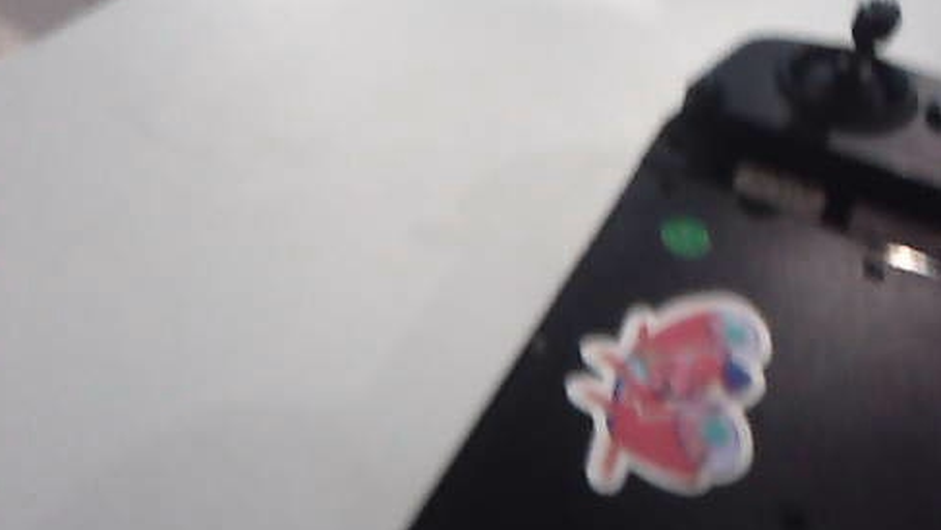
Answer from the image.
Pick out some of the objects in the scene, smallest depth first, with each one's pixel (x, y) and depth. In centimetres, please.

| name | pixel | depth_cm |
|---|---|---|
| red butterfly sticker | [667, 399] | 16.1 |
| green round sticker | [683, 236] | 18.7 |

